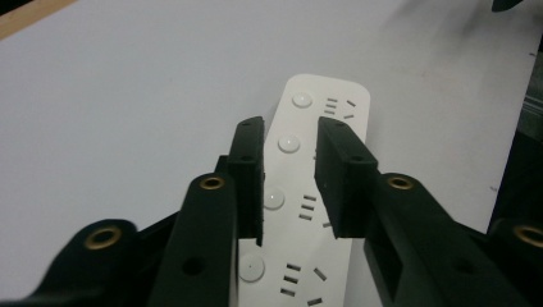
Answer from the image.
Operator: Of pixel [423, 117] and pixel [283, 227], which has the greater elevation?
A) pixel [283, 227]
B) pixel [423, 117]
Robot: A
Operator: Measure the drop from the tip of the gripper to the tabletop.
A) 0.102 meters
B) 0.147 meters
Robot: A
